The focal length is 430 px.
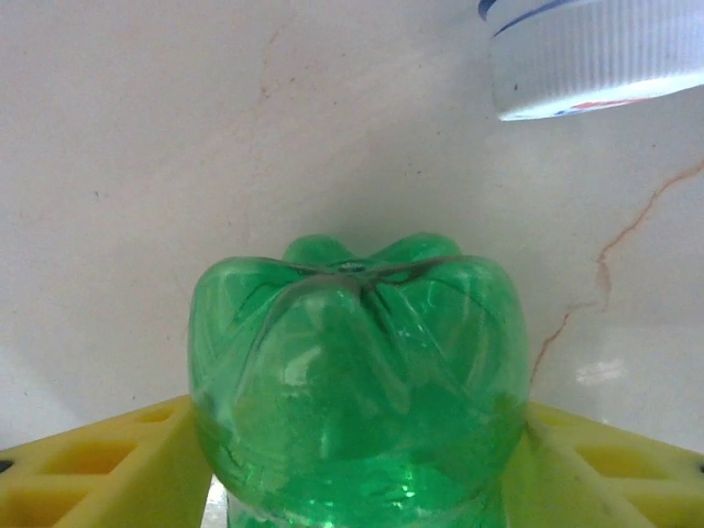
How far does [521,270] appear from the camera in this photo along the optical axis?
0.106 m

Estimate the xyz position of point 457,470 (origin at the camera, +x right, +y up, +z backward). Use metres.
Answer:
(0.018, -0.035, -0.072)

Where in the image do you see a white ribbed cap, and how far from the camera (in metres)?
(594, 55), 0.060 metres

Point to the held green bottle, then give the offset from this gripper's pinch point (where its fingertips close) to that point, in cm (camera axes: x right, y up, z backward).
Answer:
[358, 363], offset (0.0, 1.8, 2.6)

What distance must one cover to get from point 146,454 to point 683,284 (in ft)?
0.387

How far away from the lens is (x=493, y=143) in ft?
0.328

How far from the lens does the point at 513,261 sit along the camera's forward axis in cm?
10.5

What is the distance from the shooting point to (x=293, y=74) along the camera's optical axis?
0.103m

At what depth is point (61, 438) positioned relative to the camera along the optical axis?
0.071 metres

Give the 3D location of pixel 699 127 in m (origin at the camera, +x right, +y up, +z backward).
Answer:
(0.076, 0.030, -0.093)

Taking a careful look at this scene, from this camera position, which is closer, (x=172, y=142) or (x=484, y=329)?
(x=484, y=329)

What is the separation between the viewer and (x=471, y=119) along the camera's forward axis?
0.099m

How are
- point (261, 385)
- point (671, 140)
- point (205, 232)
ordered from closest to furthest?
1. point (261, 385)
2. point (671, 140)
3. point (205, 232)

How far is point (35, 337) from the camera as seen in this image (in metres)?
0.133

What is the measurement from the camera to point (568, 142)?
0.320 ft

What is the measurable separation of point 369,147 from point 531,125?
1.48 inches

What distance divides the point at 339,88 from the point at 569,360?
0.088 metres

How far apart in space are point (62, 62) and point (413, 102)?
3.60 inches

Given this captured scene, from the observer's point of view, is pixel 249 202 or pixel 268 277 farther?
pixel 249 202
